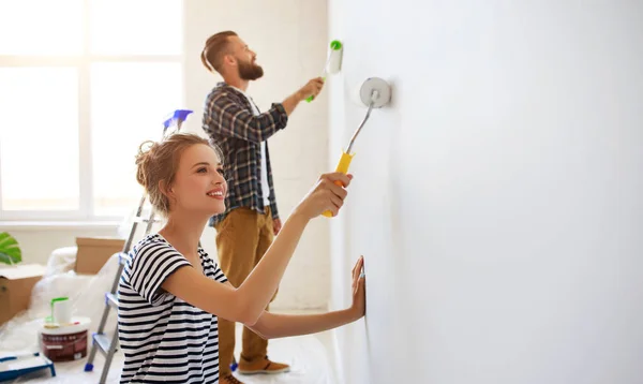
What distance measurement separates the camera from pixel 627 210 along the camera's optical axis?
29 centimetres

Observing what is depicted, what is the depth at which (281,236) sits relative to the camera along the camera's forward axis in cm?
112

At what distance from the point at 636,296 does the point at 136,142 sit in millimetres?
4693

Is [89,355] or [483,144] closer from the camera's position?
[483,144]

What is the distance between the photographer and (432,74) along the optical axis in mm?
691

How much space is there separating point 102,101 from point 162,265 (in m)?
3.79

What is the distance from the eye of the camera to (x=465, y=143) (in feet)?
1.82

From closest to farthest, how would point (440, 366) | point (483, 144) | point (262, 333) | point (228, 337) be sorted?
1. point (483, 144)
2. point (440, 366)
3. point (262, 333)
4. point (228, 337)

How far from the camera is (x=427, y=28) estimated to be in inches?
28.2

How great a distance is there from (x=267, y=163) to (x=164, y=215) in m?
1.37

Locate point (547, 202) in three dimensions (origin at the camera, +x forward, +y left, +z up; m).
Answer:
(0.38, -0.13, -0.01)

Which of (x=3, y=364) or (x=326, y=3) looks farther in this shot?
(x=326, y=3)

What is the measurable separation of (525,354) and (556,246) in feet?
0.29

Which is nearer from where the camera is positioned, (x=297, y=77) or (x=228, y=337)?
(x=228, y=337)

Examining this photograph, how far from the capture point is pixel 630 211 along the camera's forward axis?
289mm

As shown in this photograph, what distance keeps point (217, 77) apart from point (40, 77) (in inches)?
53.7

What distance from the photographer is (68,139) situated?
4.73 meters

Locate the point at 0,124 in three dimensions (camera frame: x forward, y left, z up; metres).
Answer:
(4.75, 2.27, 0.47)

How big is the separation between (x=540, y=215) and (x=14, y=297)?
3684 mm

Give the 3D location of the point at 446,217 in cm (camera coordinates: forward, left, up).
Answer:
(63, -12, -2)

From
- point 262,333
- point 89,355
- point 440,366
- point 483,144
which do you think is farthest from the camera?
point 89,355

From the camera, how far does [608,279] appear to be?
31cm

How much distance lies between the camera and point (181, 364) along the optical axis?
1.24 meters
